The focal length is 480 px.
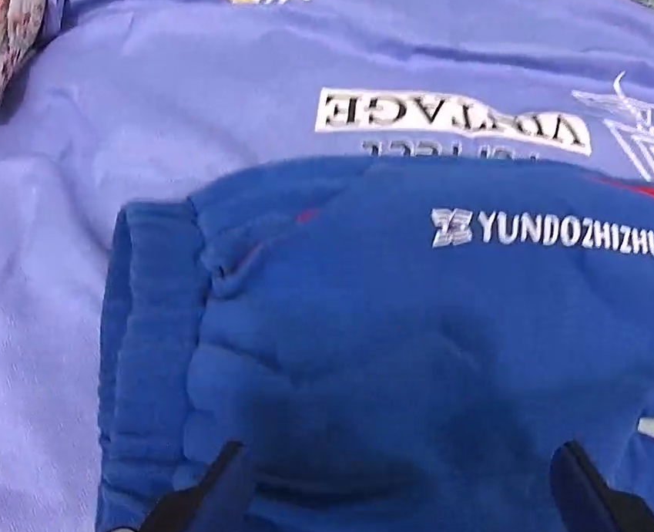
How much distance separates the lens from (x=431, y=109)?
0.876ft

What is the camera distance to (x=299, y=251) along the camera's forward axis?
203mm

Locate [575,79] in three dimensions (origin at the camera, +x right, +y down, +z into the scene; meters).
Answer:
(0.190, -0.156, 0.323)

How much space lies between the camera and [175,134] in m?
0.27

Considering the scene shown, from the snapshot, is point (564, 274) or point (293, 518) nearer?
point (293, 518)

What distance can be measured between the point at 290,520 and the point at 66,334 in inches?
5.51

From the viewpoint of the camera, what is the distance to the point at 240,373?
163 millimetres

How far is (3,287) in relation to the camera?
0.713 ft

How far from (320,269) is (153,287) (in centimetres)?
7.0

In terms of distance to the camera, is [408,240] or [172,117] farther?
[172,117]

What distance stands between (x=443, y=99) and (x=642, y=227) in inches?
5.47

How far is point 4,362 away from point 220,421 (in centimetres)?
13.4

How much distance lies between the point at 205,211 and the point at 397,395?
0.392ft

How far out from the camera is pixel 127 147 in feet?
0.88

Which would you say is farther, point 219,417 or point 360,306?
point 360,306

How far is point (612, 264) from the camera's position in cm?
20.3

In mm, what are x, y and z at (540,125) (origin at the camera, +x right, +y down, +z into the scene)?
(127, -90, 263)

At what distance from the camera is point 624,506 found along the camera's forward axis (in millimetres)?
70

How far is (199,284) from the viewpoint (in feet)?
0.63

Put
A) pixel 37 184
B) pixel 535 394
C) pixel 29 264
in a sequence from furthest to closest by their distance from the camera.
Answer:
pixel 37 184, pixel 29 264, pixel 535 394

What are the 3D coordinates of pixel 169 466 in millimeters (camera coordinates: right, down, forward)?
(-56, 66, 146)

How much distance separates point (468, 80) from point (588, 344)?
211mm

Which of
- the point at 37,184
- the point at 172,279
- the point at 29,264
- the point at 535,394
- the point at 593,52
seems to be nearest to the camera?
the point at 535,394
